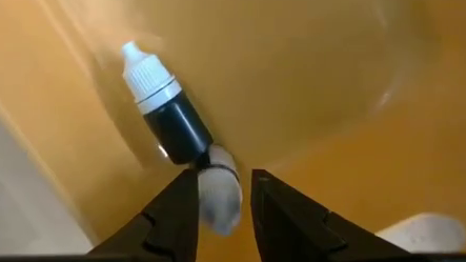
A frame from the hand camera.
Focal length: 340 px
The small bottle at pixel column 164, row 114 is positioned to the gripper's left.
